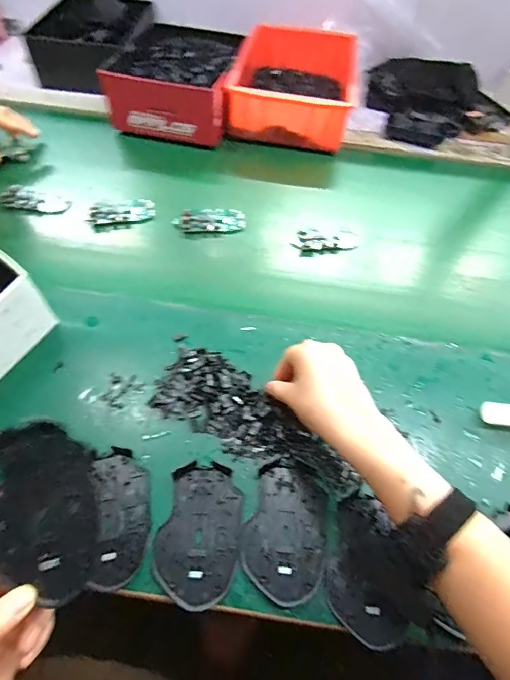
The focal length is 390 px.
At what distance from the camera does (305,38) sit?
2.547 feet

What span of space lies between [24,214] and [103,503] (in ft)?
1.457

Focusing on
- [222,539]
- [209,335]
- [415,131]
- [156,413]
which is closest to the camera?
[222,539]

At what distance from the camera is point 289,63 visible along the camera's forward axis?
2.652 ft

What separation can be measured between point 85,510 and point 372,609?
262 mm

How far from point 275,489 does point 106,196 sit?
0.499m

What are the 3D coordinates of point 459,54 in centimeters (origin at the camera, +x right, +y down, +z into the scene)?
(43.4, -60.6, 83.3)

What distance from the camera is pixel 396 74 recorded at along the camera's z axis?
82.7 centimetres

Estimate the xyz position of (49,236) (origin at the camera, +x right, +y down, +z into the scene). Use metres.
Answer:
(-0.289, -0.146, 0.552)

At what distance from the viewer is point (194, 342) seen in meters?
0.463

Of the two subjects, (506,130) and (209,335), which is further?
(506,130)

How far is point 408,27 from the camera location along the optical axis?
816 mm

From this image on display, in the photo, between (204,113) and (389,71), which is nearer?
(204,113)

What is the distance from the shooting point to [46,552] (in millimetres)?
261

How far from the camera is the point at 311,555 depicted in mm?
351

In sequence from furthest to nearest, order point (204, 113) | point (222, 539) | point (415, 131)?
point (415, 131) → point (204, 113) → point (222, 539)

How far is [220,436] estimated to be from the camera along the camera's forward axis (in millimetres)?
403

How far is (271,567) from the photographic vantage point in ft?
1.132

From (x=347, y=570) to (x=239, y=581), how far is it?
0.314 feet

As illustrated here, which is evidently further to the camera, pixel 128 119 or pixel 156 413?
pixel 128 119

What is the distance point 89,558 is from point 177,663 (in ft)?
0.849

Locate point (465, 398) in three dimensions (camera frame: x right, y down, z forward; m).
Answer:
(0.237, 0.065, 0.443)

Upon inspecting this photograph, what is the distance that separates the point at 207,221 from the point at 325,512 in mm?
411
